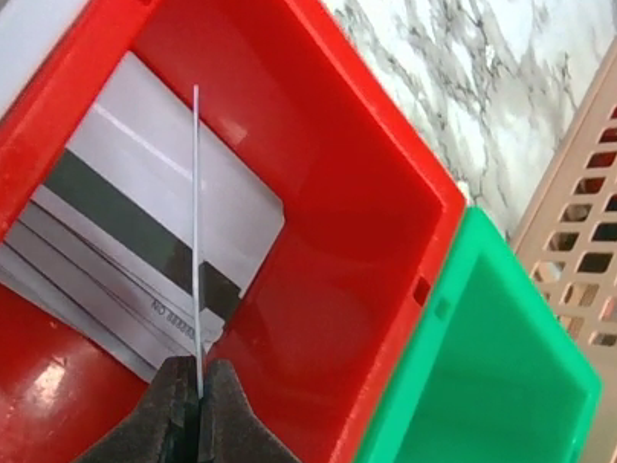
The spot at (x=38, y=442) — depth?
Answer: Approx. 18.5 centimeters
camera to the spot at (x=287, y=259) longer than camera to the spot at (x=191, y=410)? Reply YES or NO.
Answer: YES
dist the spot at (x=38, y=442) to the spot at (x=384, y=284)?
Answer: Approx. 11.3 centimeters
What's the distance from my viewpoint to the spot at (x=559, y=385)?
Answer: Approx. 26.1 centimeters
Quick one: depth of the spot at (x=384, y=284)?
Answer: Approx. 19.6 centimeters
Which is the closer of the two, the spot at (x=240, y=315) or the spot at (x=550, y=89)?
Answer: The spot at (x=240, y=315)
